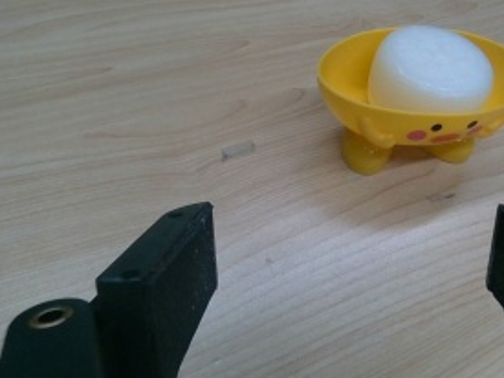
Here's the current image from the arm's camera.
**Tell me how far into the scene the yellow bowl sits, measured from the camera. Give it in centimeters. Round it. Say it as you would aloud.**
twenty centimetres

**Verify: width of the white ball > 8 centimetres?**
no

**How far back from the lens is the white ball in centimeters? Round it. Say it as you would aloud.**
twenty centimetres

